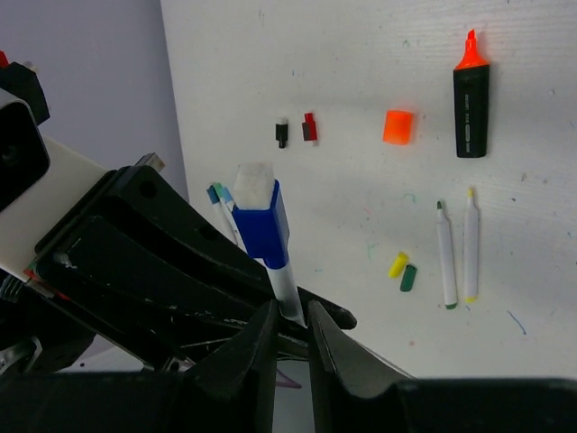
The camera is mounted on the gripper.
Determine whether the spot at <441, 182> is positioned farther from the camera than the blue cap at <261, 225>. Yes.
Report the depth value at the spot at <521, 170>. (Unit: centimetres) 28.3 centimetres.
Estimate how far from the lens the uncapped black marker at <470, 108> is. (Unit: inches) 11.2 inches.
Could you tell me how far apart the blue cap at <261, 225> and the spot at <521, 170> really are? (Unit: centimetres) 26.8 centimetres.
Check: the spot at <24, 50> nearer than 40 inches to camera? Yes.
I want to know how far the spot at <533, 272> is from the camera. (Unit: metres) 0.298 metres.
